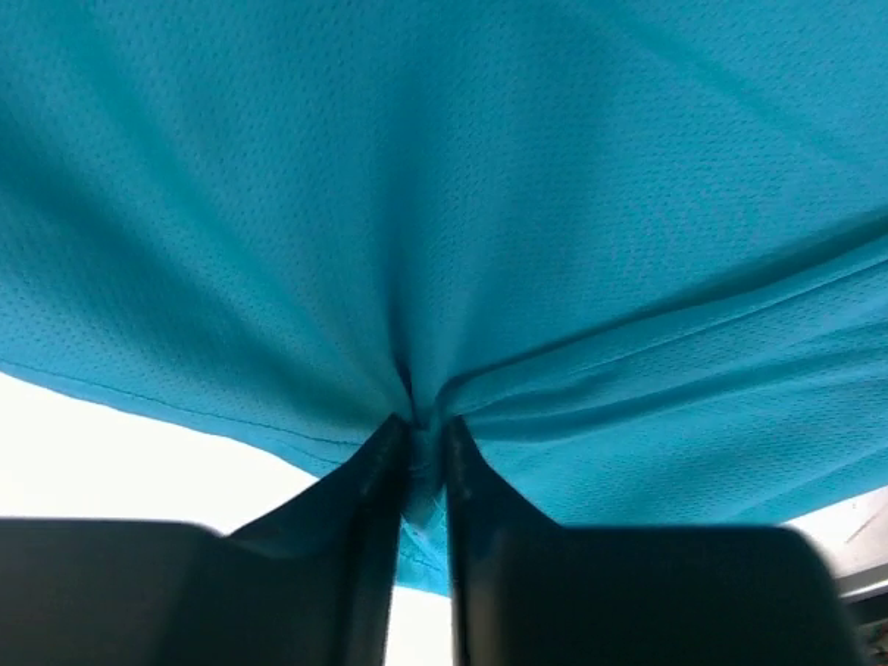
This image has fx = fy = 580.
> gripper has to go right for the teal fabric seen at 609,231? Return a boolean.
true
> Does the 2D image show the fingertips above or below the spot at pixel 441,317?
below
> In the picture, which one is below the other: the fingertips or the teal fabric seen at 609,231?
the fingertips
